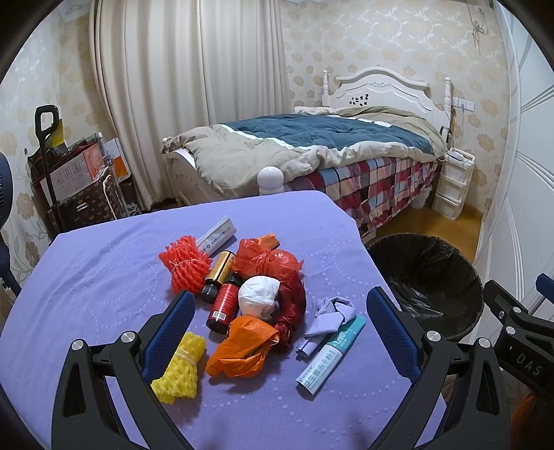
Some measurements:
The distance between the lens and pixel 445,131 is 132.7 cm.
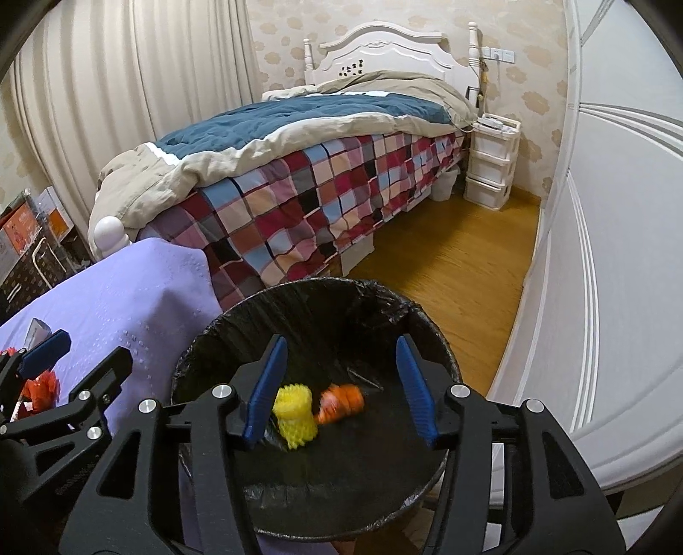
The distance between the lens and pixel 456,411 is 6.5 cm.
